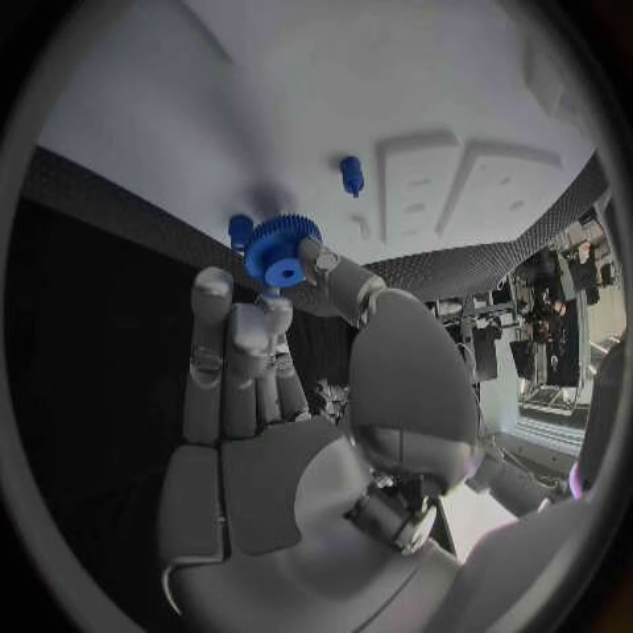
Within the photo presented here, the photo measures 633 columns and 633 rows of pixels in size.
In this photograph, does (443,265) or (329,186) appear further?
(443,265)

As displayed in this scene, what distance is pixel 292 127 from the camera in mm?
74

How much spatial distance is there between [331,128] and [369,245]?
141 millimetres

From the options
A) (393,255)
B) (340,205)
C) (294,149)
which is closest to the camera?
(294,149)

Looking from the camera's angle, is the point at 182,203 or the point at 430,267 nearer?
the point at 182,203

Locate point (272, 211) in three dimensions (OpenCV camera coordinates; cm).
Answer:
(-3.4, -7.2, 14.0)

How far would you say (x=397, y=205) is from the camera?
0.418 feet

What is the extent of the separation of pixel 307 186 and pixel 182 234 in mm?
137

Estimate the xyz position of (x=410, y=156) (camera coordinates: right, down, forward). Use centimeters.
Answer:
(6.1, -8.0, 8.3)

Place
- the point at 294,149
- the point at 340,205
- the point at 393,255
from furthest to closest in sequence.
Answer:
the point at 393,255 → the point at 340,205 → the point at 294,149

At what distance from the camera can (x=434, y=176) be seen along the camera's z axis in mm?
94

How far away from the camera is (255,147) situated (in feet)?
0.271

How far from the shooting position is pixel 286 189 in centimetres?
11.8

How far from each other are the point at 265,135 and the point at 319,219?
0.085 m

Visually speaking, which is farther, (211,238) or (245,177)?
(211,238)

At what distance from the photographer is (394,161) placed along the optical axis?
3.49 inches

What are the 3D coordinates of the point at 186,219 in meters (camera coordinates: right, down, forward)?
(-0.114, -0.071, 0.129)

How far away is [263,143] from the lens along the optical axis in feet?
0.266

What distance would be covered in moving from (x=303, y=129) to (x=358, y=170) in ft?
0.125

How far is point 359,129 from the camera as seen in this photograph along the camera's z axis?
0.076m

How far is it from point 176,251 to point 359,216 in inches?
8.43

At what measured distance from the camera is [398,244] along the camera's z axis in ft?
0.646

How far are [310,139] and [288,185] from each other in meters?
0.037
